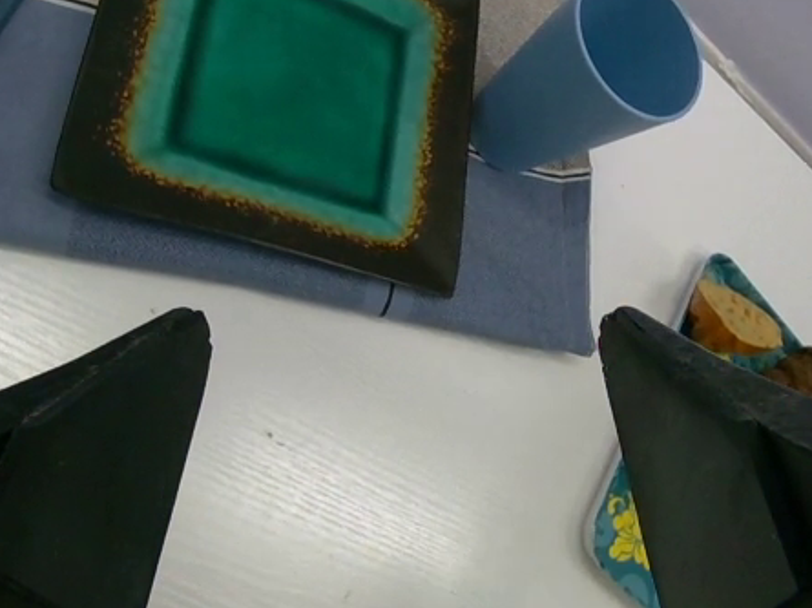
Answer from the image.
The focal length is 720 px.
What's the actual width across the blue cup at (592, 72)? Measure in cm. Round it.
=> Around 7 cm.
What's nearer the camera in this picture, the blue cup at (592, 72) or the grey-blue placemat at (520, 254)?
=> The blue cup.
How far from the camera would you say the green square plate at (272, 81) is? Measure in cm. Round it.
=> Around 37 cm.
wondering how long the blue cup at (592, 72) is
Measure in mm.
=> Around 131 mm.
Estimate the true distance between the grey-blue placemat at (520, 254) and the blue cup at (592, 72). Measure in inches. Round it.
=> Around 5 in.
